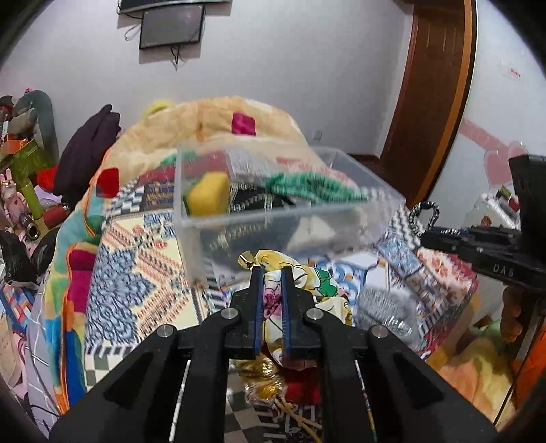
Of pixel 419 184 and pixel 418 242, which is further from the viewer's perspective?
pixel 419 184

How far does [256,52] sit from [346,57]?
0.782 meters

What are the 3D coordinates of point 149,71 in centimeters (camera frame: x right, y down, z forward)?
(-79.9, -96.1, 92.2)

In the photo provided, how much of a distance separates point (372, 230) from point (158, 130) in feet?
2.166

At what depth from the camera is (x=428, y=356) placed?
13.3 centimetres

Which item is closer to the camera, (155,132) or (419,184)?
(155,132)

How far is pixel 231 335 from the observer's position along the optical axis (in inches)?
2.65

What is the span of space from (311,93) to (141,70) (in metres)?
1.290

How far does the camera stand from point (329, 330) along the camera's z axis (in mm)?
67

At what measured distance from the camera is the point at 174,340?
0.061 m

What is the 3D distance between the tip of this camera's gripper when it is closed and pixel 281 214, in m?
0.048

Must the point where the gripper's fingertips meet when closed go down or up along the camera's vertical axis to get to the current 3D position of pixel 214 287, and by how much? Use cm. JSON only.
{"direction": "down", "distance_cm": 2.7}

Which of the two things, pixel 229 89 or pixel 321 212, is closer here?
pixel 321 212

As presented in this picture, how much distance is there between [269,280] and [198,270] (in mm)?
78

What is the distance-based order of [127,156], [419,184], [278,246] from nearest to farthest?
[278,246] → [127,156] → [419,184]

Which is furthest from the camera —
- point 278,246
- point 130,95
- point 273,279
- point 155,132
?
point 130,95

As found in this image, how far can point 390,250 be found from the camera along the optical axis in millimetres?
261

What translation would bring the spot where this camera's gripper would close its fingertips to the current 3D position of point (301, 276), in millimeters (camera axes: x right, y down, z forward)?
(19, 3, 6)

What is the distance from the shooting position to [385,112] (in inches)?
71.27

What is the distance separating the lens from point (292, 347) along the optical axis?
6.3 centimetres

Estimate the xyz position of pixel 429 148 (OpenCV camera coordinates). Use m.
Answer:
(1.412, -0.652, 1.425)

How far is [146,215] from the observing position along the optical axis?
0.772 feet

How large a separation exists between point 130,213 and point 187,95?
1.297 meters

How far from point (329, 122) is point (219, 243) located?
6.134 feet

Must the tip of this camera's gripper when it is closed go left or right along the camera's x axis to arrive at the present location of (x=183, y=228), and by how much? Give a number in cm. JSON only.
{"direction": "left", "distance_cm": 6.0}

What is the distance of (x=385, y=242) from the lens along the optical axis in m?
0.275

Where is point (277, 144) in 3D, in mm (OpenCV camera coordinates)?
(14, -242, 642)
